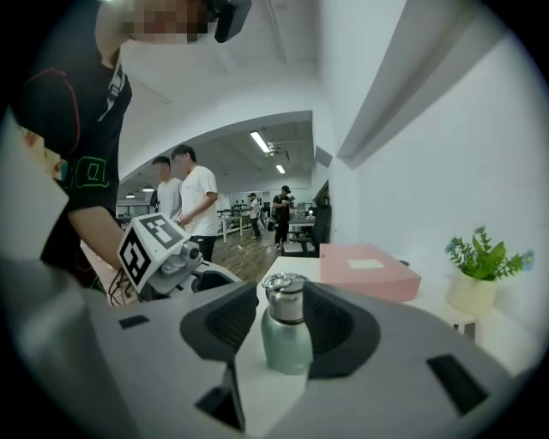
For this image, determine the depth of the spot at pixel (x=206, y=110). Use a full sentence.
Answer: The estimated depth of the spot at pixel (x=206, y=110) from the camera is 149.9 centimeters.
What distance is the spot at pixel (x=180, y=279) from the camera at? Use a full sentence.
Answer: The camera sees the spot at pixel (x=180, y=279) at a depth of 12.6 centimeters.
Give the 3D distance separating the spot at pixel (x=279, y=177) and the spot at pixel (x=220, y=178). Use a full sentence.
Answer: As the crow flies, the spot at pixel (x=279, y=177) to the spot at pixel (x=220, y=178) is 235.0 centimeters.
